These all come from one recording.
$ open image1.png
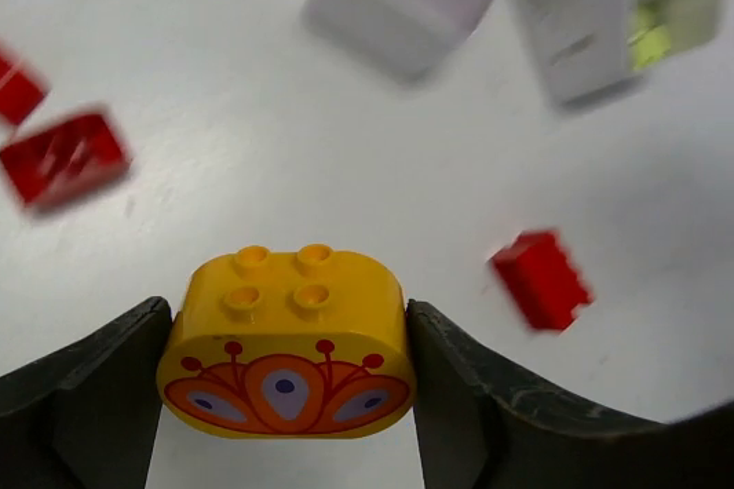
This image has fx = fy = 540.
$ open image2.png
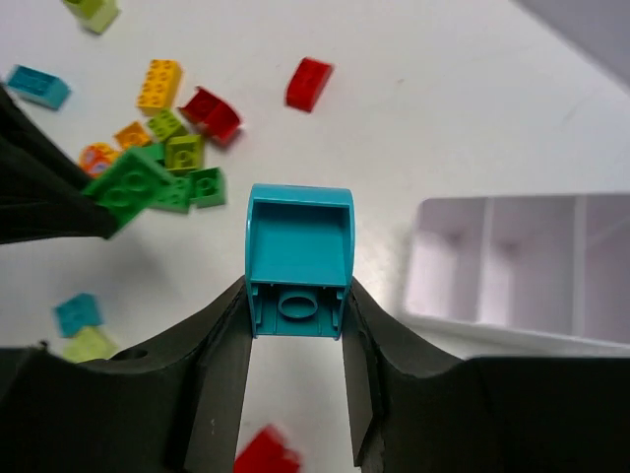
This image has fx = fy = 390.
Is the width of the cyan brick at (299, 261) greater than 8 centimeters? no
